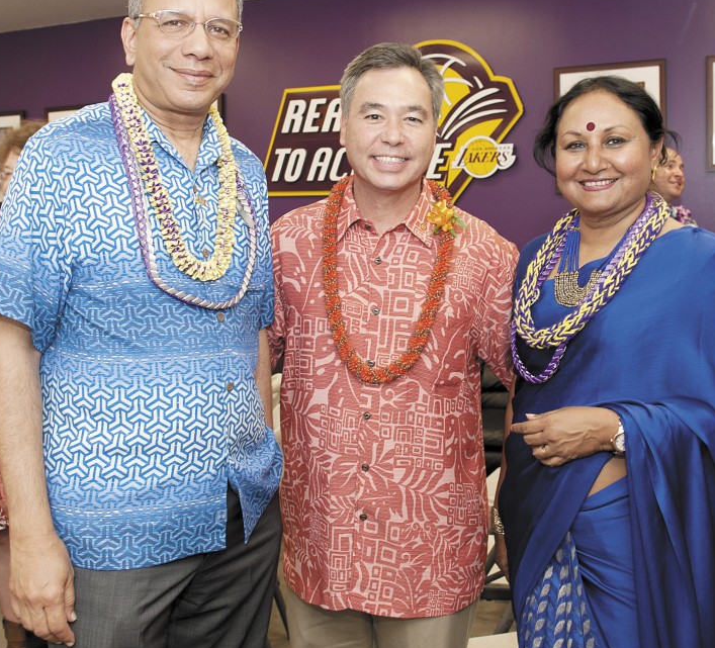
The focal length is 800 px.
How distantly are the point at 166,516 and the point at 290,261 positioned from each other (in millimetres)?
722

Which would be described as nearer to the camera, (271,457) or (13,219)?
(13,219)

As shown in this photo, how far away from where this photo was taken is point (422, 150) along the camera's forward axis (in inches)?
71.3

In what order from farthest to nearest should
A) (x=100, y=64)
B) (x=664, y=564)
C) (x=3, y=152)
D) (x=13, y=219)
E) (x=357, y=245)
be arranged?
(x=100, y=64) > (x=3, y=152) > (x=357, y=245) > (x=664, y=564) > (x=13, y=219)

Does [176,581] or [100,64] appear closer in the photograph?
[176,581]

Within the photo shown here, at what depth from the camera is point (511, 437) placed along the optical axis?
72.3 inches

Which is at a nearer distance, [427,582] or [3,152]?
[427,582]

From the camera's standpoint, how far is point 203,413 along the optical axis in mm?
1410

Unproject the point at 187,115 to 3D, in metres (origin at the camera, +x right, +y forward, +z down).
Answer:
(-0.32, 1.50, -0.39)

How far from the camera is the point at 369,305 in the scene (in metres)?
1.82

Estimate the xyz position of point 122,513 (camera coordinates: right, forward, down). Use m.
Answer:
(-0.39, 1.36, 0.32)

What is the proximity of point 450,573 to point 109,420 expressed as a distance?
0.88m

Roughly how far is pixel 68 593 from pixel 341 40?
4.73 meters

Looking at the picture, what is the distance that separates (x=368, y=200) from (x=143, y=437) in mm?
797

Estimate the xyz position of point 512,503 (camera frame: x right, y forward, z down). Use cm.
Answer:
(35, 180, 40)

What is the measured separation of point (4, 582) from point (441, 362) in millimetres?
1861

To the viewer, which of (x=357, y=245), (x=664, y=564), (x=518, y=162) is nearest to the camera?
(x=664, y=564)

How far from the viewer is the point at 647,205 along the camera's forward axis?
5.62 feet

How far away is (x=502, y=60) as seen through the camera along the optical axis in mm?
4981

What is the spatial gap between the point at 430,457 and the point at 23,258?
0.95 metres

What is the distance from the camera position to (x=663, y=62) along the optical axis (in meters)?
4.56

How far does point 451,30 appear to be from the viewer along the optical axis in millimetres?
5061

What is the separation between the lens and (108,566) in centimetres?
137
